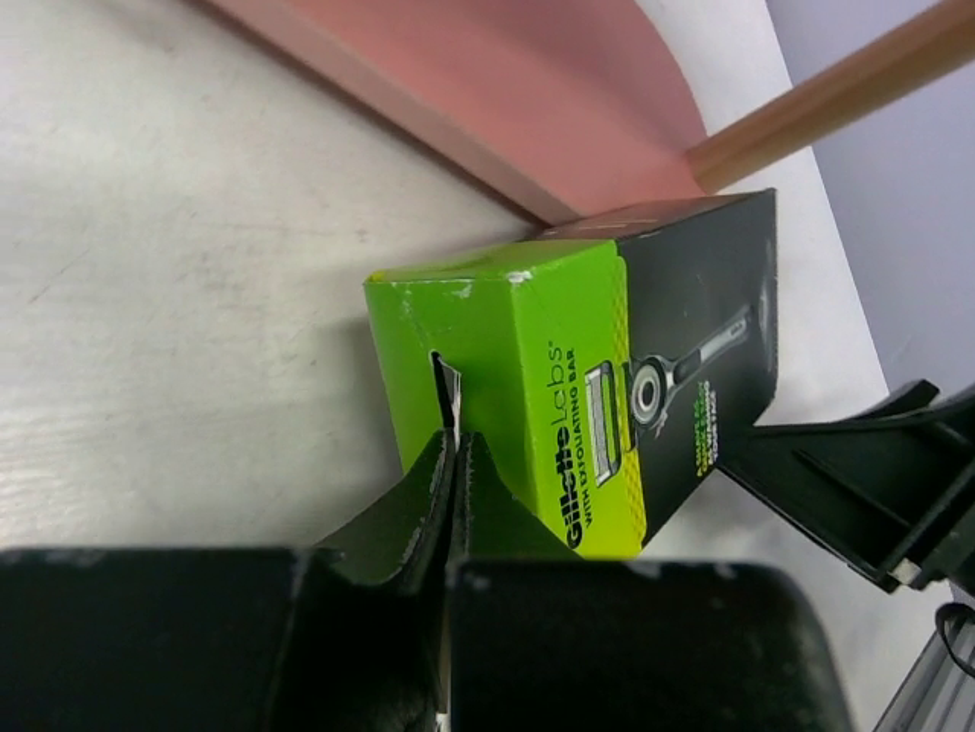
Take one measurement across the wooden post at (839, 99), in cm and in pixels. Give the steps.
True size ≈ 2.7 cm
Opposite edges: (824, 71), (851, 120)
Size in the image = √((851 - 824)² + (120 - 71)²) = 56 px
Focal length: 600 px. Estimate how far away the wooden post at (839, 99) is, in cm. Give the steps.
Depth = focal length · true size / size in the image = 600 · 2.7 / 56 = 28.9 cm
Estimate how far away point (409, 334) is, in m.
0.15
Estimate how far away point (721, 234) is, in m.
0.21
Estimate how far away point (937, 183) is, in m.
0.58
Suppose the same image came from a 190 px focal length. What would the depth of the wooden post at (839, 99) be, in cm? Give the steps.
Depth = focal length · true size / size in the image = 190 · 2.7 / 56 = 9.2 cm
